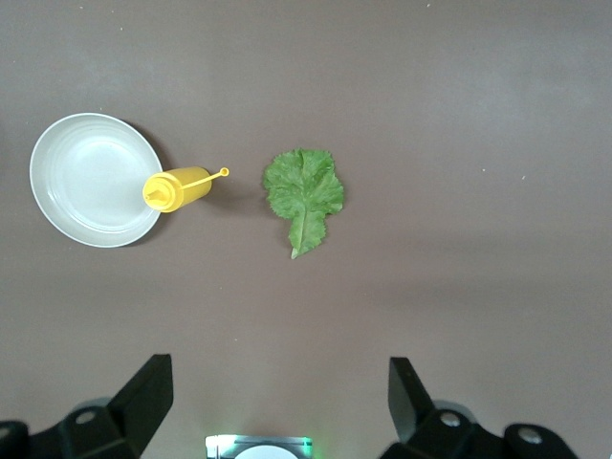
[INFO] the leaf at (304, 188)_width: 108 mm.
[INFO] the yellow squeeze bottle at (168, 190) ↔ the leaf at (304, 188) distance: 206 mm.
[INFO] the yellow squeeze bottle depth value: 419 mm.
